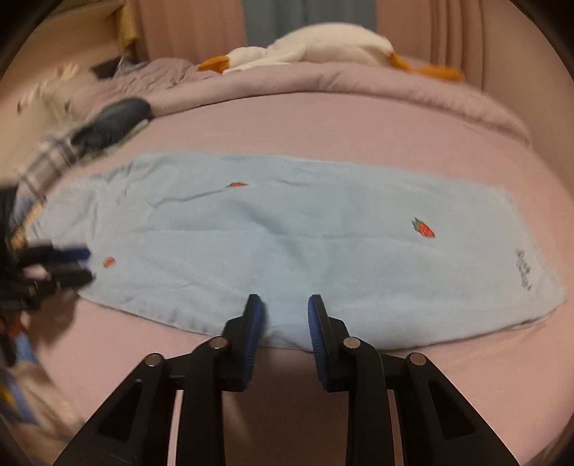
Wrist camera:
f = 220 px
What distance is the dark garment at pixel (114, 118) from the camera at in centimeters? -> 38.3
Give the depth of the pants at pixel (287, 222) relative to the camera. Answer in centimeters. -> 17.0
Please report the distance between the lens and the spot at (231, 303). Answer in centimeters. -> 13.7
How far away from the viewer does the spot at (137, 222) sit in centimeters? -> 19.8
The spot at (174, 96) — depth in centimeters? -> 47.5
